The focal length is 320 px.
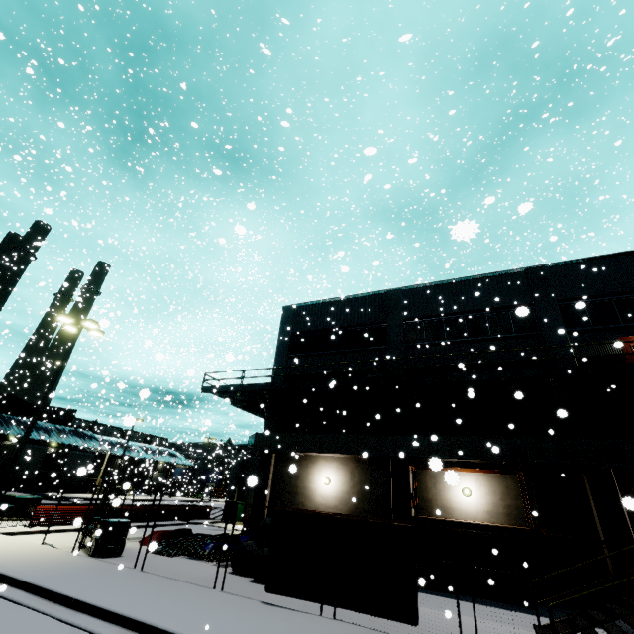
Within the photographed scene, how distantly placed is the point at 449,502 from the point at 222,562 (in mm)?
10143

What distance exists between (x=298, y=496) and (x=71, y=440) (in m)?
41.2

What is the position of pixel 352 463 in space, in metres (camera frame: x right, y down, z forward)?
(1.91, 7.94, 17.22)

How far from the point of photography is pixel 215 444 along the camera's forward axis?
249ft

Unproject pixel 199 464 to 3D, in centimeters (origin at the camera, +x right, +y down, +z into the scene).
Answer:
(-2481, 3109, 6700)

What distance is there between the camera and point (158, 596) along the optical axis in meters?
7.92

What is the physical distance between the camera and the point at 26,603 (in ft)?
24.1

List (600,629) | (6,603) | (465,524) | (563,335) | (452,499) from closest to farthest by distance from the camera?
(6,603)
(600,629)
(465,524)
(452,499)
(563,335)

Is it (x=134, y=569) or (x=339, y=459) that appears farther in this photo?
(x=339, y=459)

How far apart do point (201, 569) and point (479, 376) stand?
43.2 feet

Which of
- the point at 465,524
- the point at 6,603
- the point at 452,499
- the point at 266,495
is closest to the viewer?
the point at 6,603

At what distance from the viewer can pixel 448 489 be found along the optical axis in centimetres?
1494

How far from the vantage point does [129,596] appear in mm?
7730

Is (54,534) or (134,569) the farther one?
(54,534)

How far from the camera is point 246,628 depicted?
6605mm

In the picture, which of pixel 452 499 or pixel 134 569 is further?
pixel 452 499

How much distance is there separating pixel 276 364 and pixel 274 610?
15001mm

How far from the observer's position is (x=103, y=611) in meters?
6.91

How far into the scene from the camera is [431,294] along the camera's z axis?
2012 centimetres

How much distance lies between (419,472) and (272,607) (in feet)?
32.9

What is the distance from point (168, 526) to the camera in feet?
68.8

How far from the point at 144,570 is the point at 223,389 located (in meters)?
9.34

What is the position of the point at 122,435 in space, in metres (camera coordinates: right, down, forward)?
(-39.13, 23.79, 63.72)
